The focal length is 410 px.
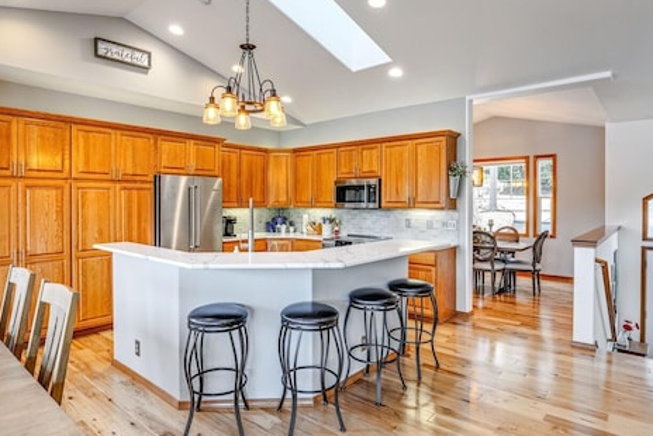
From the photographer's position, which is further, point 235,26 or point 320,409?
point 235,26

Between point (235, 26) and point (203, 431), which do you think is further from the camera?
point (235, 26)

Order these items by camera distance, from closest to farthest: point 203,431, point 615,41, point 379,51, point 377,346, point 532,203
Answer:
point 203,431 → point 377,346 → point 615,41 → point 379,51 → point 532,203

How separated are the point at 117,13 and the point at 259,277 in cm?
342

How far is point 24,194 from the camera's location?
379 cm

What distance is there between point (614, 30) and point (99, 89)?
505 cm

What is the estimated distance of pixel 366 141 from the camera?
5663mm

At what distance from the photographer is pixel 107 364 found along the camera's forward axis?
11.6 ft

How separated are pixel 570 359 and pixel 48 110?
5.80m

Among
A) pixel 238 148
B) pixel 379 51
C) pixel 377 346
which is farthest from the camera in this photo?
pixel 238 148

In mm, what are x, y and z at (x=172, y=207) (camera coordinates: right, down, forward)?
(-1860, -130, 4863)

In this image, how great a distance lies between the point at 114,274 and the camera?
3466 millimetres

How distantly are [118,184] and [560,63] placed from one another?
15.7ft

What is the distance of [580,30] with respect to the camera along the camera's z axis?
3.73m

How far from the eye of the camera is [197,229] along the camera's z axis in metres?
5.11

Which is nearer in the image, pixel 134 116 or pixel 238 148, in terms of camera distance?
pixel 134 116

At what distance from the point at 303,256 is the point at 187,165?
2.88 meters

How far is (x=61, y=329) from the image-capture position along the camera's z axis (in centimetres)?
157

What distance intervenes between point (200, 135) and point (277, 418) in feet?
12.2

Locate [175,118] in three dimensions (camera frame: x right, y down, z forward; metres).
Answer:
(-2.10, -1.37, 5.56)

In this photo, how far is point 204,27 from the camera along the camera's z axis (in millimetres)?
4463

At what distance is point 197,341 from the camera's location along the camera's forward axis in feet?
9.27

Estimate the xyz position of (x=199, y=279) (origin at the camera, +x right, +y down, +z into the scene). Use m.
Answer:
(-0.89, 0.42, 2.84)
